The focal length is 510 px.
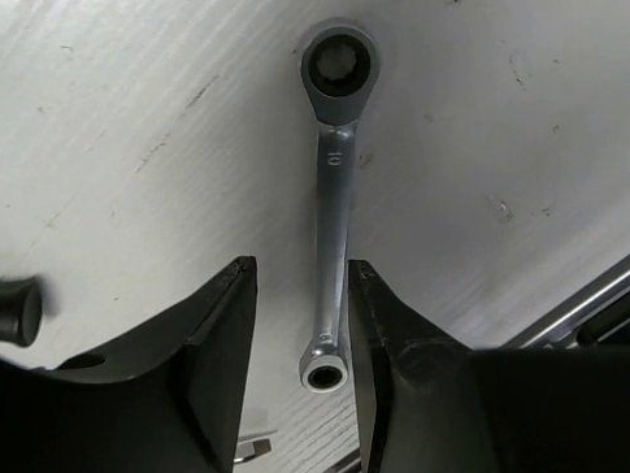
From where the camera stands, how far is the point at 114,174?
0.146m

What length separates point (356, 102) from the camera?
0.135 m

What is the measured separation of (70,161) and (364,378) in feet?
0.326

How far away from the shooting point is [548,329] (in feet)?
0.678

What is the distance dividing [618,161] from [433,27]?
0.268ft

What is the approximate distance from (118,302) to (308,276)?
65mm

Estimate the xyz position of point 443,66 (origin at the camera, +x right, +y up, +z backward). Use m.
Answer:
(0.036, 0.047, -0.139)

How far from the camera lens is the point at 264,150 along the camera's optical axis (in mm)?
147

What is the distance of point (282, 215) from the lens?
0.527ft

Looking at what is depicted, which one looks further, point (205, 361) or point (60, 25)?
point (60, 25)

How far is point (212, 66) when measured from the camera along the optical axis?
0.431 feet

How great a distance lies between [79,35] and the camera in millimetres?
123

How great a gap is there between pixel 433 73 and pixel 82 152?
0.100m

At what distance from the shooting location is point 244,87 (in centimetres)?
13.6

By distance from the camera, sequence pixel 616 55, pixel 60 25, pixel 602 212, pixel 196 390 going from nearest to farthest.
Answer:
pixel 196 390 < pixel 60 25 < pixel 616 55 < pixel 602 212

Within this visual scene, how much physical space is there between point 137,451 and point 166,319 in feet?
0.119

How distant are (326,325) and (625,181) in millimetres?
113

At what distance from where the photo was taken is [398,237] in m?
0.171

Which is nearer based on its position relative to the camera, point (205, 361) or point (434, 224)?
point (205, 361)

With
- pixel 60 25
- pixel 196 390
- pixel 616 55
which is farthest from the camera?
pixel 616 55

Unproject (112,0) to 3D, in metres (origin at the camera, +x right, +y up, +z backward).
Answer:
(-0.049, 0.057, -0.119)

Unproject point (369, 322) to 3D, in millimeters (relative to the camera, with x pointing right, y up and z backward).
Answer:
(10, -16, -98)

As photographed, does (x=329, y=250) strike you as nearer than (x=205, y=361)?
No
